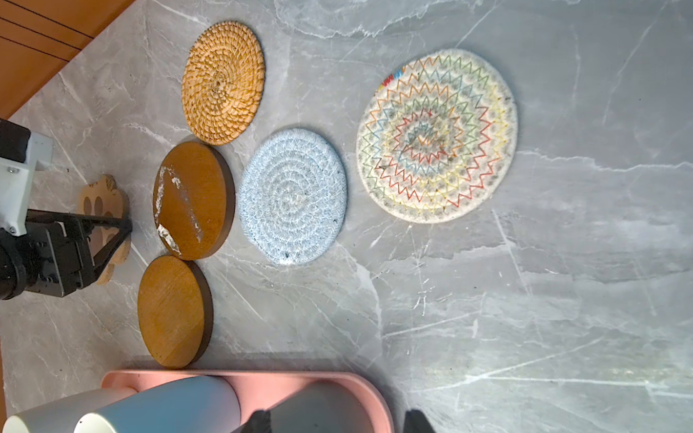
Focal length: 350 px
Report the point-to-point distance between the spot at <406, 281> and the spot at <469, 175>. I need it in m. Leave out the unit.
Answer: 0.079
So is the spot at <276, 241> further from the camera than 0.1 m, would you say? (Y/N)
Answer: Y
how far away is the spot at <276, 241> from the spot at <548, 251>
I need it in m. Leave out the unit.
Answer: 0.199
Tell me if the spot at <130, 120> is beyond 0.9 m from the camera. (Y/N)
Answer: N
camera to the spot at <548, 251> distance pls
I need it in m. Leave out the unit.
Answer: 0.201
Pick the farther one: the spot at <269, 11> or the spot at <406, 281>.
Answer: spot at <269, 11>
